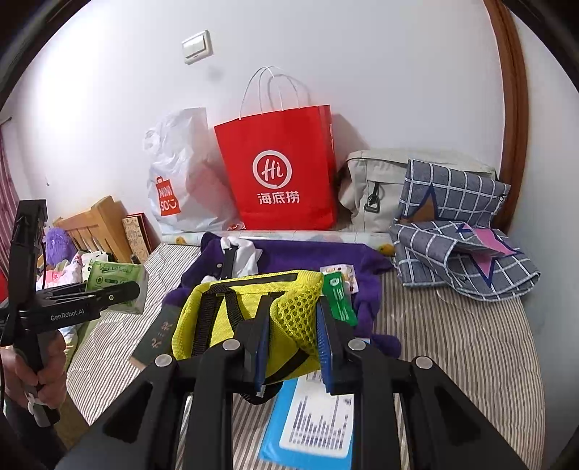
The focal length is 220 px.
Question: Compare the surface at (275, 354) with the surface at (342, 249): which one is closer to the camera?
1) the surface at (275, 354)
2) the surface at (342, 249)
Answer: 1

Question: What's the distance from my viewpoint to the surface at (337, 327)?
1) 90 mm
2) 282 mm
3) 193 mm
4) 132 mm
Answer: 1

Question: Which one is more in the foreground, the surface at (447, 178) or the surface at (165, 173)?
1) the surface at (165, 173)
2) the surface at (447, 178)
Answer: 2

Question: From where this photo was taken, how far away is the surface at (264, 263)?
1) 441 mm
2) 303 mm
3) 641 mm
4) 208 mm
Answer: 1

